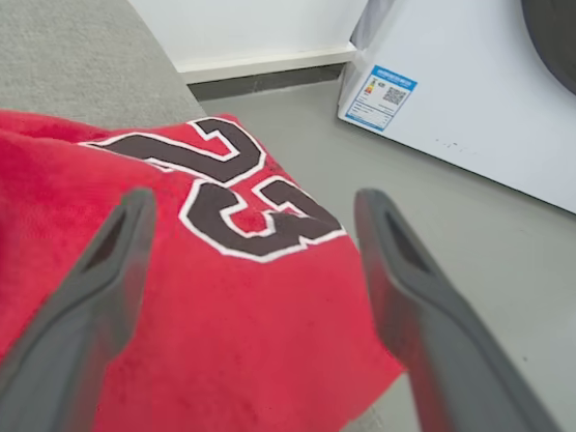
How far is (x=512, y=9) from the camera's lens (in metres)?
0.632

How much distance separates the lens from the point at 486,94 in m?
0.735

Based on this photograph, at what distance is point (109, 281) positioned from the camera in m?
0.080

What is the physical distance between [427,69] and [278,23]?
220 millimetres

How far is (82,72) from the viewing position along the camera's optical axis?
0.242m

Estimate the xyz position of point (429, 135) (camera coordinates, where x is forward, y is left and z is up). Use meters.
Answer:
(0.801, -0.220, 0.128)

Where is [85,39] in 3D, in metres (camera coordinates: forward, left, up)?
(0.261, 0.110, 0.096)

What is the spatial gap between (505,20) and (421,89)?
143 millimetres

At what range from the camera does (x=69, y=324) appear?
0.072 meters

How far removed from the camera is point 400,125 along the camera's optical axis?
796 mm

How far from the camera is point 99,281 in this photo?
0.262 feet

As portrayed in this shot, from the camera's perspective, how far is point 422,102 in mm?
757

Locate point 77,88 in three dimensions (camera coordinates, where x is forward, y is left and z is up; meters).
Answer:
(0.233, 0.101, 0.061)

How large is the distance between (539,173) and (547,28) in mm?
276

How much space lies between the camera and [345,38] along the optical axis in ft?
2.607

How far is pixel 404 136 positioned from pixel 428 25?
0.196 m
